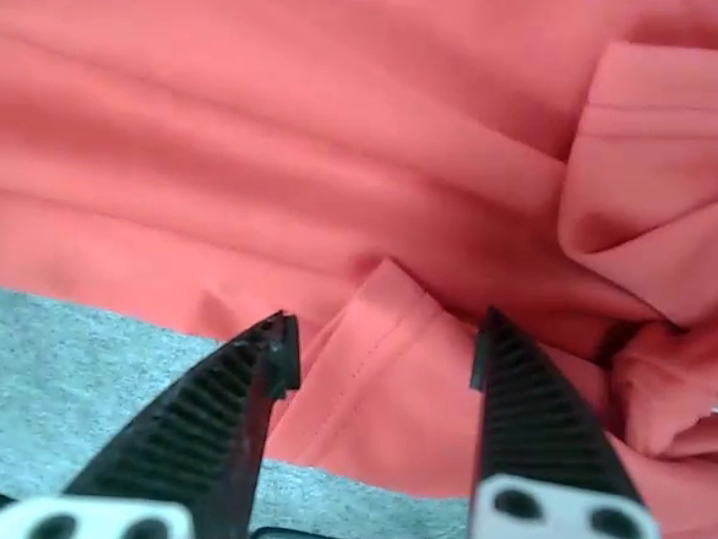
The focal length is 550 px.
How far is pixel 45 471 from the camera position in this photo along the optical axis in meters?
0.25

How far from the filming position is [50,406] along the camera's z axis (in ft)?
0.72

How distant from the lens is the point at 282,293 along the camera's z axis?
0.15m

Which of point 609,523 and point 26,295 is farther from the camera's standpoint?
point 26,295

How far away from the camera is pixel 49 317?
18.7 centimetres

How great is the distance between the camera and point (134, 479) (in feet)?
0.27

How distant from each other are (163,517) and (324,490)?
180mm

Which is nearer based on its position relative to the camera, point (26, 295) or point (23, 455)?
point (26, 295)

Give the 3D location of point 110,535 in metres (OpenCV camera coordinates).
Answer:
(-0.031, 0.034, 0.071)

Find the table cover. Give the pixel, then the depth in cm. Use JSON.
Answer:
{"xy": [30, 335], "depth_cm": 19.3}

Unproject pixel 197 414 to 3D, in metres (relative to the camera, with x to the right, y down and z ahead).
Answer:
(-0.028, 0.025, 0.096)

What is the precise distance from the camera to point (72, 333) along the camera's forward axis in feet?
0.63

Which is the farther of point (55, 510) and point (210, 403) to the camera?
point (210, 403)

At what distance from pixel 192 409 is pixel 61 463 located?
19.0 centimetres

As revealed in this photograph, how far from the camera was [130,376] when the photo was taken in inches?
8.00

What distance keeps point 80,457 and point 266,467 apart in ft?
0.27

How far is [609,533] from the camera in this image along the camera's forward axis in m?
0.07

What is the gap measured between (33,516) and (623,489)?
0.260ft

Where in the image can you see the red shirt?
[325, 150]
